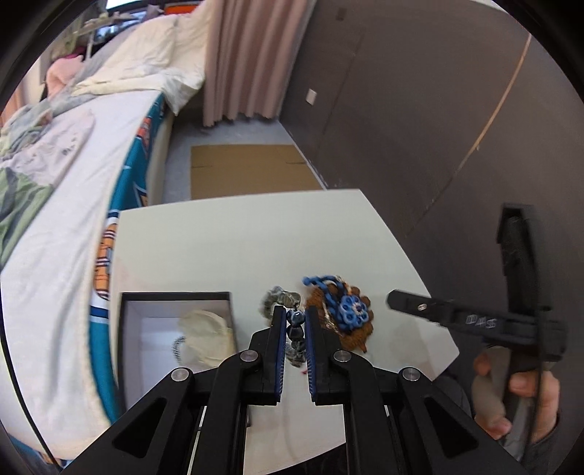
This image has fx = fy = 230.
- How far is pixel (236, 323) from me, looking through this camera?
A. 0.480 m
B. 2.117 m
C. 1.008 m
D. 0.229 m
- D.
- What's the distance to pixel (344, 297) from the camera position?
A. 0.255 m
B. 0.171 m
- A.
- Quick one: depth of pixel (134, 216)?
A. 0.267 m
B. 0.143 m
- A.
- How much farther from the viewer is pixel (370, 166) than pixel (220, 267)?
A. 0.598 m
B. 0.349 m
C. 0.204 m
- A.
